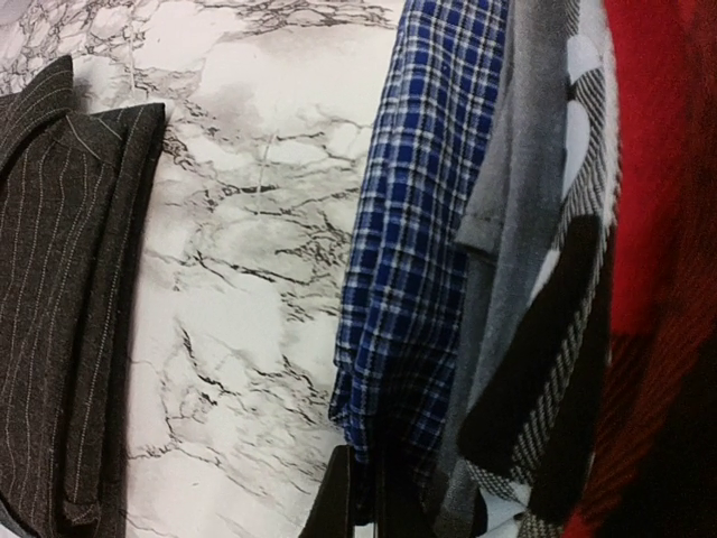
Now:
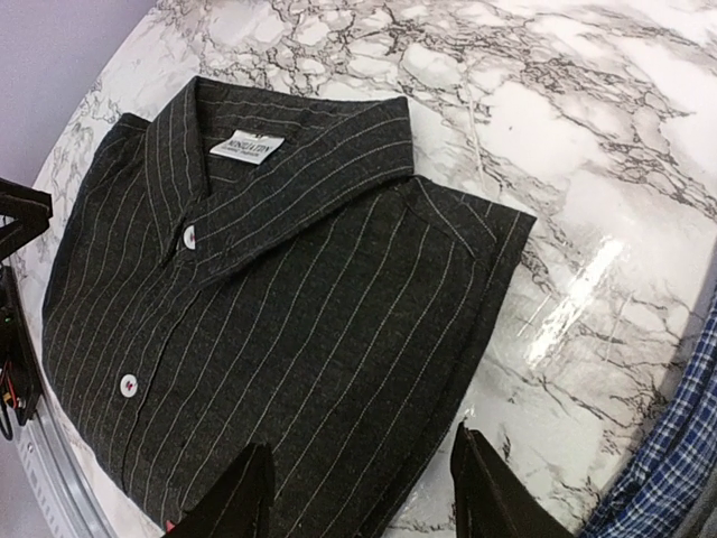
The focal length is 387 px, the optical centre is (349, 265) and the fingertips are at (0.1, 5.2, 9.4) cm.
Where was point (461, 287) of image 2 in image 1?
[91, 190]
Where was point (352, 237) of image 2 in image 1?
[18, 183]
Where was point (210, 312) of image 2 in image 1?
out of view
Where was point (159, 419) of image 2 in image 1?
out of view
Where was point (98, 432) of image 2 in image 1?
out of view
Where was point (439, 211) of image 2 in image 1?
[77, 133]
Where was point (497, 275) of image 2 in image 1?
[124, 167]
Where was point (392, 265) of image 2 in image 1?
[48, 194]
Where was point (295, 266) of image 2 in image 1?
out of view
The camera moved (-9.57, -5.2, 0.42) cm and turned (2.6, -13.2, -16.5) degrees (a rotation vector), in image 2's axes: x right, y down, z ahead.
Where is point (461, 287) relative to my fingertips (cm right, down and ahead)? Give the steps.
In image 1: (91, 190)
Lens distortion: too large to triangulate
Depth by eye ~ 13.6 cm
Right of the camera ~ 4.1 cm
Down from the camera ~ 0.8 cm
Offset = (right, down, depth) - fingertips = (4.1, 0.8, 13.6) - (0.1, 5.2, 9.4) = (4.0, -4.4, 4.2) cm
Is that point where the fingertips would close? no
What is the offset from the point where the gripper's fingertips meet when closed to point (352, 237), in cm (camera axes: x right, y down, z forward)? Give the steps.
In image 1: (18, 183)
Lens distortion: too large to triangulate
Depth by eye ~ 14.6 cm
Right of the camera = (x - centre x) * depth / focal length = (352 - 349) * 14.6 / 387 = 0.1 cm
Down from the camera = (y - centre y) * depth / focal length = (237 - 265) * 14.6 / 387 = -1.1 cm
Offset = (right, down, depth) - fingertips = (0.1, -1.1, 14.6) - (0.1, 5.2, 9.4) = (0.0, -6.3, 5.2) cm
Is that point where the fingertips would close? no
